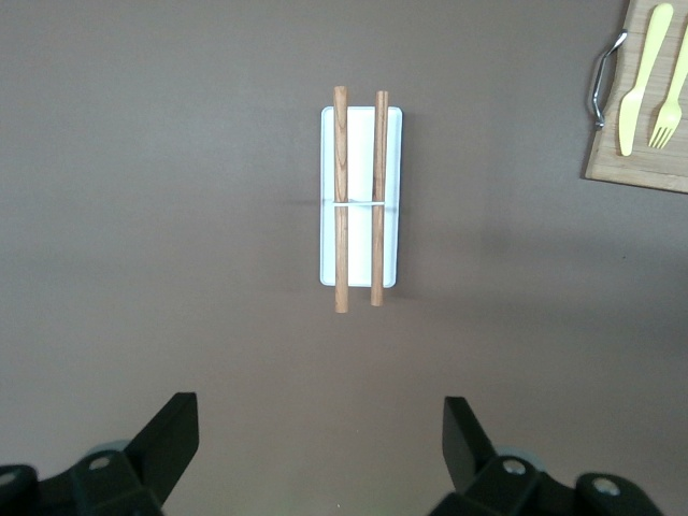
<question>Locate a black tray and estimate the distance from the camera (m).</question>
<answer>This image doesn't seem to have a black tray in it.</answer>
<question>Camera distance of the spot at <363, 247> in m?</question>
<answer>About 0.572 m.</answer>
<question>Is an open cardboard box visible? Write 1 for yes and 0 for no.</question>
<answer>0</answer>
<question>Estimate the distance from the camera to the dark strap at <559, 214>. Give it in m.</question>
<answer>There isn't a dark strap in this view.</answer>
